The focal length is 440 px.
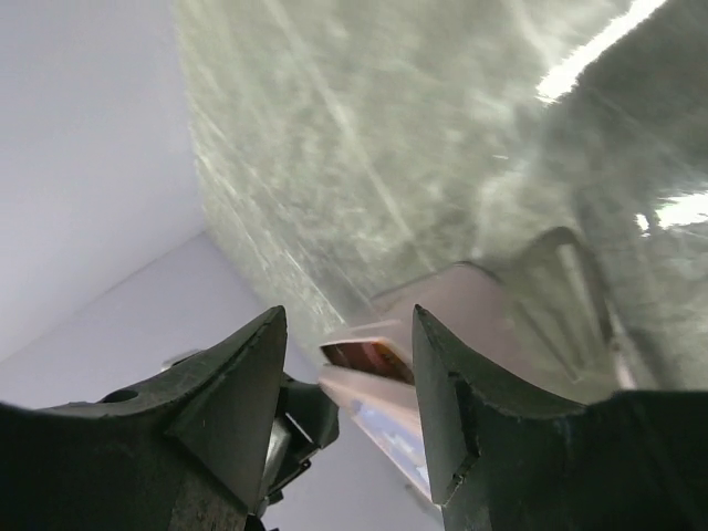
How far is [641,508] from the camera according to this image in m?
0.032

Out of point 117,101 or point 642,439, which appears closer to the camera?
point 642,439

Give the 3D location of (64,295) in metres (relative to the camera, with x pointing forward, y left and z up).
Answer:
(0.682, 0.472, -0.052)

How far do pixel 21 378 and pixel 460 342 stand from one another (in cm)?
94.9

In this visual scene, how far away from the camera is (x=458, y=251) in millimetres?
212

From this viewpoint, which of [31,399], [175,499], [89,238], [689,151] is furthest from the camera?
[31,399]

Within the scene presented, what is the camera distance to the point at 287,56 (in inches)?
8.71

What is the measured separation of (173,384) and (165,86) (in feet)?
1.219

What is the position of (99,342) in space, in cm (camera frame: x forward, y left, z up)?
(82.5, 50.5, -15.2)

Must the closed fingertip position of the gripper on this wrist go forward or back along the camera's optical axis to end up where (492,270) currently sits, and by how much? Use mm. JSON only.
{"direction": "forward", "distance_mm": 50}

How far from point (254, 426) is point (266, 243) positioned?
43.6 centimetres

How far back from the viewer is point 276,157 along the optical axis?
1.063 ft

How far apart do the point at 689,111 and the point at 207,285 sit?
89.8cm

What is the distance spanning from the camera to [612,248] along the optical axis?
14.0cm

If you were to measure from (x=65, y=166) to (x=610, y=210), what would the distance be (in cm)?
42.5

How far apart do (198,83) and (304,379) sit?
68.6 centimetres

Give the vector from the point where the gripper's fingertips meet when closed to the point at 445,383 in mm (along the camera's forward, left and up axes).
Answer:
(-62, -22, -6)

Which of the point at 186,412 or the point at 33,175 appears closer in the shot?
the point at 186,412

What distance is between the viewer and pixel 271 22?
21.4cm

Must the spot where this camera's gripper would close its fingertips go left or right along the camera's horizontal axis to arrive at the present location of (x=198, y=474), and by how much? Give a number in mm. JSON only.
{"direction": "left", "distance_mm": 22}

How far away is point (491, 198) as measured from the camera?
0.558 feet

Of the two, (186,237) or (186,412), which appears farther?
(186,237)

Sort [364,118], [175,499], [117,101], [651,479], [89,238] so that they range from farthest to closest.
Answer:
[89,238] > [117,101] > [364,118] > [175,499] > [651,479]

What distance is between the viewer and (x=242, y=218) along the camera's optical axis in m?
0.540

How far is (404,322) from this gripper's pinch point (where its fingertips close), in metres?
0.058

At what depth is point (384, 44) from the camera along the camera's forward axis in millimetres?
163

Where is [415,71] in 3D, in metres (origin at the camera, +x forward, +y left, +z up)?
(0.159, -0.019, 0.071)
